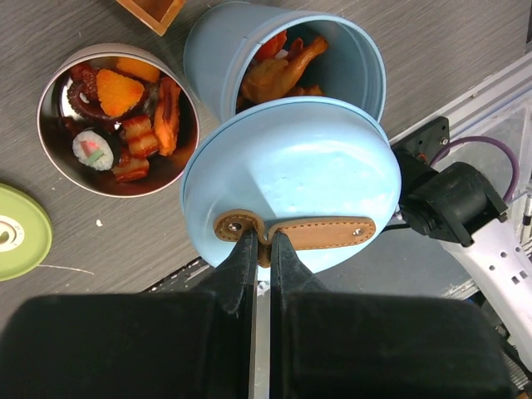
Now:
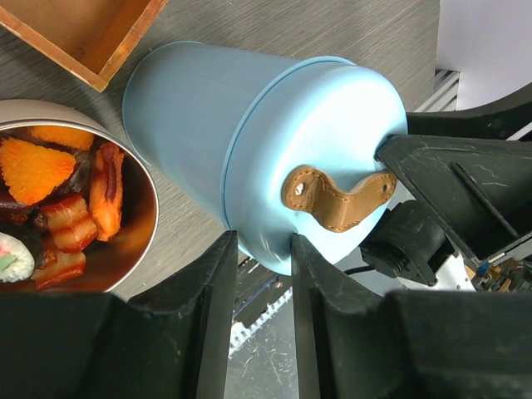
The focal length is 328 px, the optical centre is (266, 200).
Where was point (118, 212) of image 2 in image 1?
[173, 133]
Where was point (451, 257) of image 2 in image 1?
[495, 221]
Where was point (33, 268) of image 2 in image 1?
[113, 162]
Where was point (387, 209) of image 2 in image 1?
[432, 170]
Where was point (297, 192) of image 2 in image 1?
moved
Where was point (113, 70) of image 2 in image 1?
[170, 19]
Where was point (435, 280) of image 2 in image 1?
[472, 241]
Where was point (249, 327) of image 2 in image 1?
hidden
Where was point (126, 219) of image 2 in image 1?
[183, 143]
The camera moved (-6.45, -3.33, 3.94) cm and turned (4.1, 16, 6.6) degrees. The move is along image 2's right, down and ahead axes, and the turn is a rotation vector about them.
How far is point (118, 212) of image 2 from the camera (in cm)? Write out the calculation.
Match in image 1: (173, 133)
Lens distortion: small
Corrected for the turn = (173, 133) rotated by (-4.1, -16, -6.6) degrees = (57, 168)
Disparity in x = 57 - 118 = -61 px
Pixels from centre = 57 - 266 = -209 px
Depth = (focal length · move right - pixels from centre · move ahead) / disparity = (328 · (-6.45) - (-209) · 3.94) / (-61) = (-2115.6 - (-823.46)) / (-61) = -1292.14 / (-61) = 21.2 cm
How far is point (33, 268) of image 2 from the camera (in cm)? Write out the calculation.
Match in image 1: (113, 162)
Lens distortion: small
Corrected for the turn = (113, 162) rotated by (-4.1, -16, -6.6) degrees = (-21, 208)
Disparity in y = 208 - 268 = -60 px
Pixels from centre = 208 - 200 = 8 px
Depth = (focal length · move down - pixels from centre · move ahead) / disparity = (328 · (-3.33) - 8 · 3.94) / (-60) = (-1092.24 - 31.52) / (-60) = -1123.76 / (-60) = 18.7 cm
